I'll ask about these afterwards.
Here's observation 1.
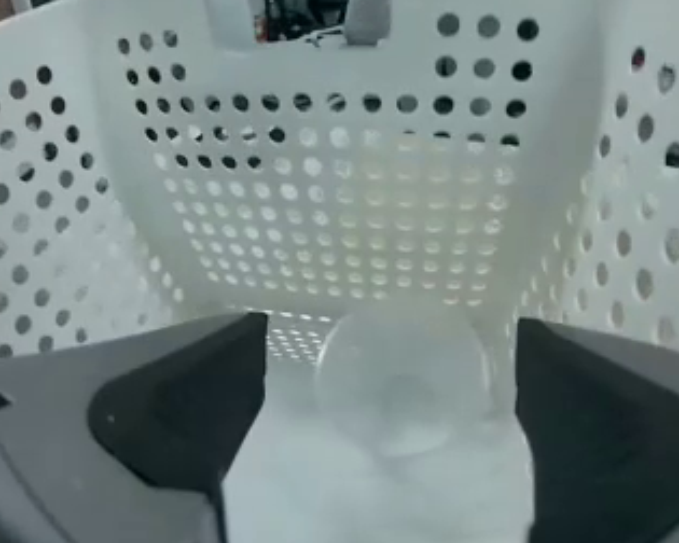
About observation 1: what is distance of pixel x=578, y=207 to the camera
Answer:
Approximately 0.113 m.
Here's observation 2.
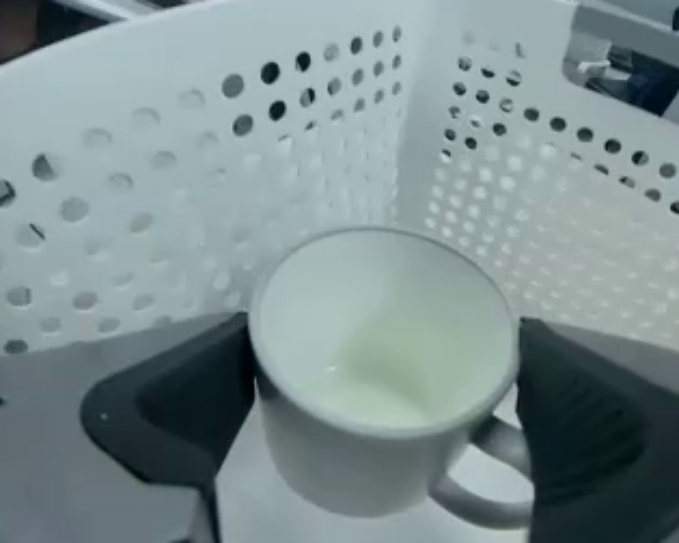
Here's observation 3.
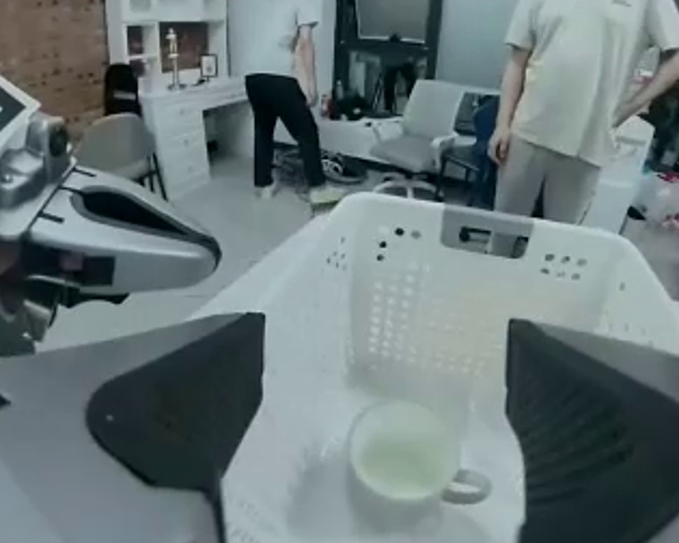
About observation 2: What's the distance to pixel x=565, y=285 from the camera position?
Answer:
Approximately 0.184 m.
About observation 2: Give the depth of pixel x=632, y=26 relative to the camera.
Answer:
Approximately 0.078 m.
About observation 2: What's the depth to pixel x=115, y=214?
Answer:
Approximately 0.097 m.
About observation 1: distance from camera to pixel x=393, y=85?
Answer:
Approximately 0.110 m.
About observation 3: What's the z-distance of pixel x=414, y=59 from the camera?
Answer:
Approximately 2.335 m.
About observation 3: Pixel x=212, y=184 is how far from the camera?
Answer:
Approximately 2.520 m.
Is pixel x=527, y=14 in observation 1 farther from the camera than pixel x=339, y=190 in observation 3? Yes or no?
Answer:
No.
